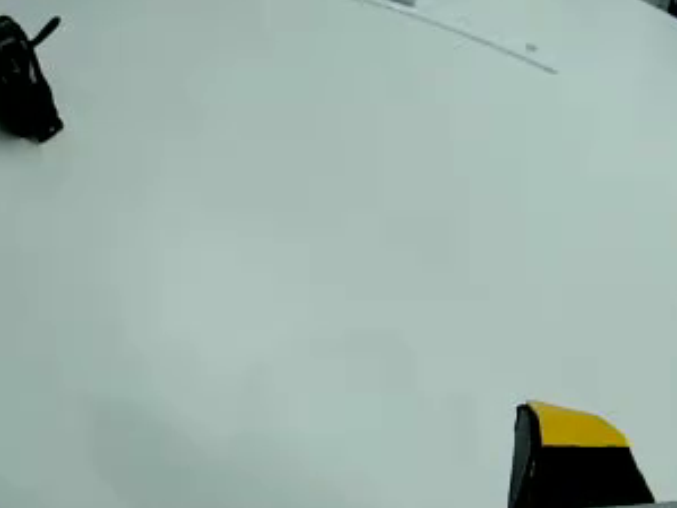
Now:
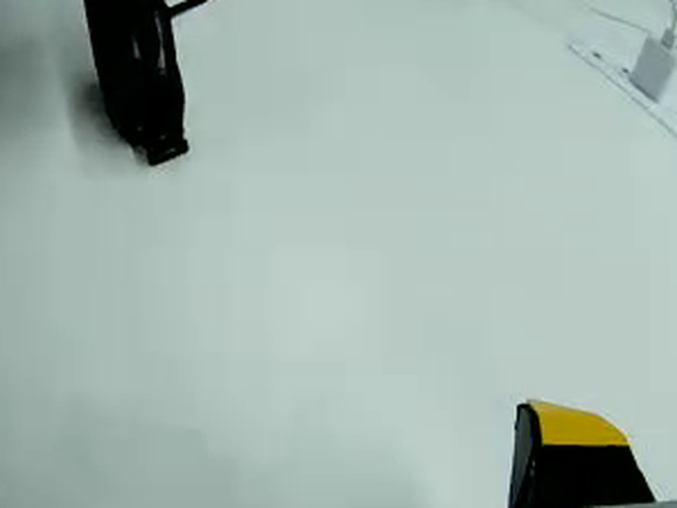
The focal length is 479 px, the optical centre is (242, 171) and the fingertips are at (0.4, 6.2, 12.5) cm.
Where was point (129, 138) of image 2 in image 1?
[22, 131]
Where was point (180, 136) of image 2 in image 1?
[57, 119]
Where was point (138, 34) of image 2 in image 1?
[16, 57]
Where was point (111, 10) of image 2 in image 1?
out of view
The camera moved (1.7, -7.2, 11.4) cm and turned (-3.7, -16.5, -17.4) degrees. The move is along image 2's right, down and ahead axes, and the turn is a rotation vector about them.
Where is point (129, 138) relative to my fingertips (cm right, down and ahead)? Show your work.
In image 1: (22, 131)
Lens distortion: too large to triangulate
Depth by eye ≈ 27.0 cm
Right of the camera = (x − centre x) × depth ÷ focal length = (129 − 242) × 27.0 ÷ 479 = -6.4 cm
Down from the camera = (y − centre y) × depth ÷ focal length = (138 − 171) × 27.0 ÷ 479 = -1.9 cm
Offset = (right, down, depth) − fingertips = (-6.4, -1.9, 27.0) − (0.4, 6.2, 12.5) = (-6.8, -8.1, 14.5) cm
Would the fingertips close on that exact spot? no
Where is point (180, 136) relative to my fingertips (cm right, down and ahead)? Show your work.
In image 1: (57, 119)
Lens distortion: too large to triangulate
Depth by eye ≈ 26.7 cm
Right of the camera = (x − centre x) × depth ÷ focal length = (180 − 242) × 26.7 ÷ 479 = -3.5 cm
Down from the camera = (y − centre y) × depth ÷ focal length = (136 − 171) × 26.7 ÷ 479 = -2.0 cm
Offset = (right, down, depth) − fingertips = (-3.5, -2.0, 26.7) − (0.4, 6.2, 12.5) = (-3.9, -8.2, 14.2) cm
Would the fingertips close on that exact spot? no
